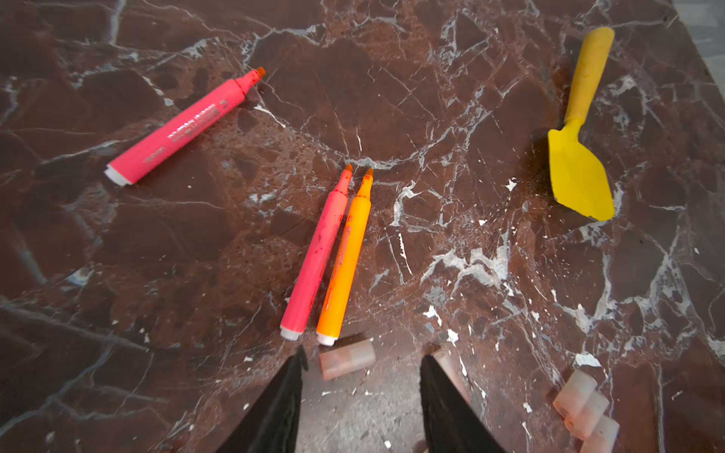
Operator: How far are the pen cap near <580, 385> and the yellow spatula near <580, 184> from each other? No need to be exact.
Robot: Around 7 inches.
